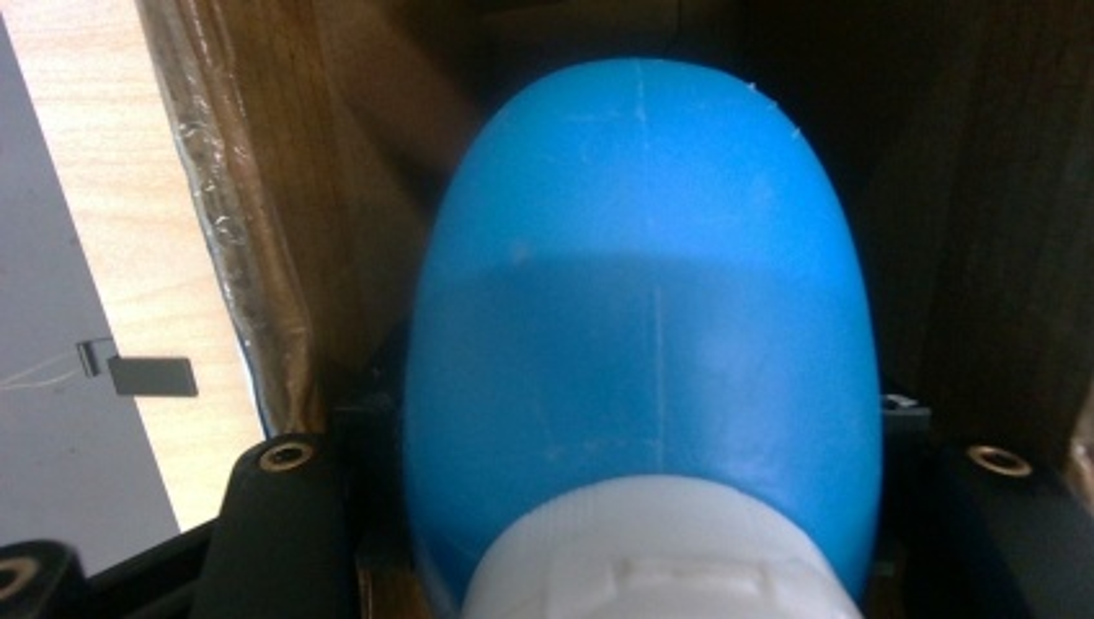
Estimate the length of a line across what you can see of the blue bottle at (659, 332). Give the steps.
True span ≈ 6.0 cm
Edge pixels: (411, 342), (870, 324)
Apparent span = √((870 - 411)² + (342 - 324)²) = 459 px
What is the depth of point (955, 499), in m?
0.063
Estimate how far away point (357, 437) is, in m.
0.075
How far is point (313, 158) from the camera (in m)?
0.078
